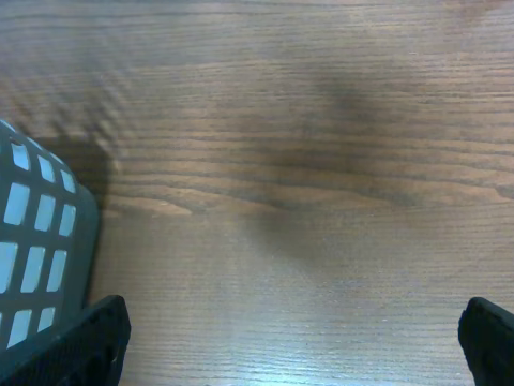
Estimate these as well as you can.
Along the tool's pointing axis, how far past the tip is the basket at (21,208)?
Answer: 97 millimetres.
Check: the basket lies to the left of the end effector? Answer yes or no.
Answer: Yes.
